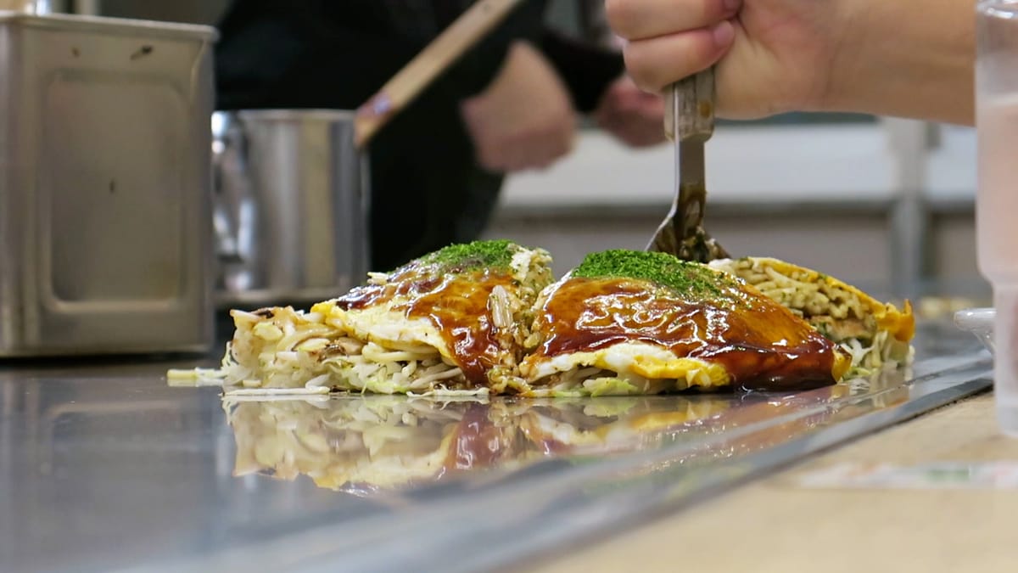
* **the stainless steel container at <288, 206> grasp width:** 10.9cm
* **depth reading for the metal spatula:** 76.0cm
